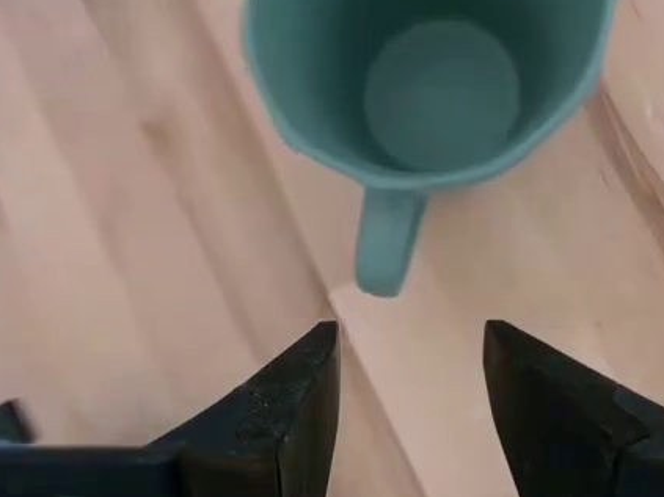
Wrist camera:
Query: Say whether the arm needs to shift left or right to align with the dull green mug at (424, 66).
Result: Right
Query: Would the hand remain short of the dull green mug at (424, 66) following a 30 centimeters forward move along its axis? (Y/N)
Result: N
